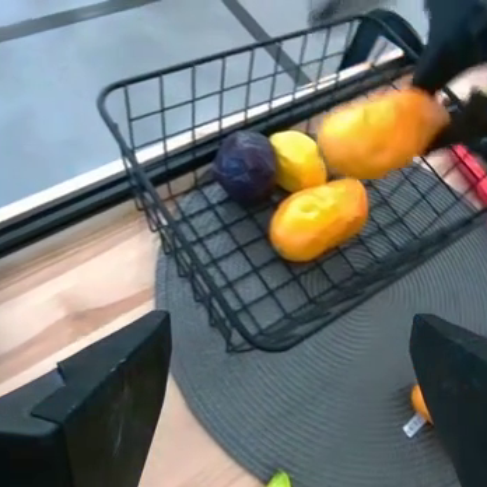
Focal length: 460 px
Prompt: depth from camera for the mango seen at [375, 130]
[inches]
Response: About 12.2 inches

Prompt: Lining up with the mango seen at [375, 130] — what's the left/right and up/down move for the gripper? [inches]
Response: Right by 2.7 inches; up by 1.2 inches

